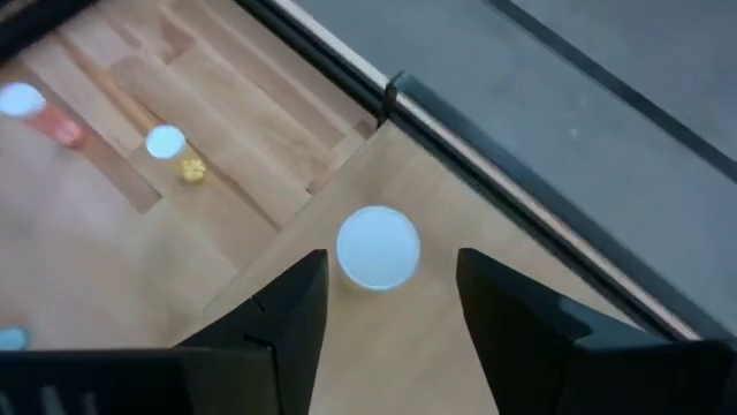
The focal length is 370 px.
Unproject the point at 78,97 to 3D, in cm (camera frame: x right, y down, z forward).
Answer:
(-26.7, -9.9, 34.4)

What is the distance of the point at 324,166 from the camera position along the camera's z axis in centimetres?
34.3

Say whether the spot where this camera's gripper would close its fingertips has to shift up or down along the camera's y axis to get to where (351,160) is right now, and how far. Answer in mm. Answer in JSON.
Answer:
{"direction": "up", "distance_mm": 41}

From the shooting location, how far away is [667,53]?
1289mm

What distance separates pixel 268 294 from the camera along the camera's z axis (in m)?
0.074

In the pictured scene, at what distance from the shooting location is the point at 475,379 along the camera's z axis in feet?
0.545

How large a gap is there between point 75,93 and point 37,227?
0.417 ft

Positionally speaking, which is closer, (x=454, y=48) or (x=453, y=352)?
(x=453, y=352)

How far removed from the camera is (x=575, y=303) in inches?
2.92

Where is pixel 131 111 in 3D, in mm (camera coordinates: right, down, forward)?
(-217, -86, 344)

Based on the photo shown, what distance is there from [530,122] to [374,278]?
3.976 feet

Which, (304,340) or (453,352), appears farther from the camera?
(453,352)

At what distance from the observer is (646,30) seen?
4.298 ft

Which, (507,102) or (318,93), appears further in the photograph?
(507,102)

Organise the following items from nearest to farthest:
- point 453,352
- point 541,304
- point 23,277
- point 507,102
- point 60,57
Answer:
point 541,304
point 453,352
point 23,277
point 60,57
point 507,102

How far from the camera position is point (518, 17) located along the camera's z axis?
4.212 feet

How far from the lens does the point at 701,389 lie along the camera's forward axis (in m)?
0.040

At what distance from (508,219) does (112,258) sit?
30.7cm

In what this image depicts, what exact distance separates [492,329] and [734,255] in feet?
4.791

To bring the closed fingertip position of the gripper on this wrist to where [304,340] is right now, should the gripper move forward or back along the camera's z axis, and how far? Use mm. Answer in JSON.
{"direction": "back", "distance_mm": 34}

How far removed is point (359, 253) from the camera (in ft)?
0.380

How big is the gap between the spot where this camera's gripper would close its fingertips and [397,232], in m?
0.013

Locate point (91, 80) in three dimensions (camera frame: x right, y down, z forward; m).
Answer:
(-0.259, -0.117, 0.350)

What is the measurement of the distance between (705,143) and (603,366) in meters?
1.573

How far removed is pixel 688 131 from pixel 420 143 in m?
1.445

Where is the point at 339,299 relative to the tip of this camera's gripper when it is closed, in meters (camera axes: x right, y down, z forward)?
(-0.023, 0.024, 0.062)

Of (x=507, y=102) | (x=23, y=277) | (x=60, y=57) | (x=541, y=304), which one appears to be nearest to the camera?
(x=541, y=304)
